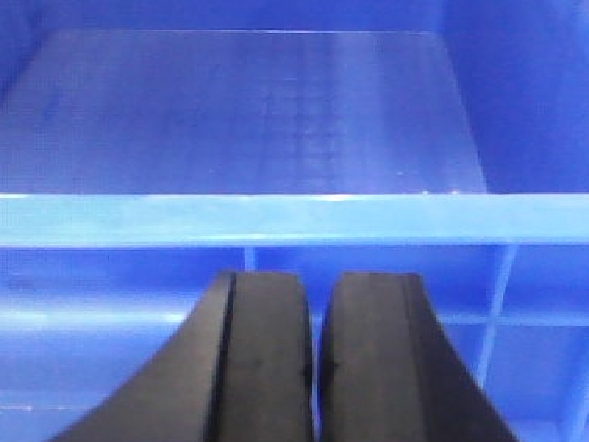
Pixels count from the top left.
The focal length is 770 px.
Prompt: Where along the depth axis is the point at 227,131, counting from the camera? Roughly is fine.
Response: ~46cm

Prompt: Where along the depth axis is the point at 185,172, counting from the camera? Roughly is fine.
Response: ~43cm

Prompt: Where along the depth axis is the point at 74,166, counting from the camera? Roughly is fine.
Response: ~43cm

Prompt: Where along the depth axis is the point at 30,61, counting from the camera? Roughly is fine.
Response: ~52cm

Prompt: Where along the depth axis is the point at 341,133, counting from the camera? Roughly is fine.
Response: ~46cm

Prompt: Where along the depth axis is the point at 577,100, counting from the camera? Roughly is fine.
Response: ~27cm

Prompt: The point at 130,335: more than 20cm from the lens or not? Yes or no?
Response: no

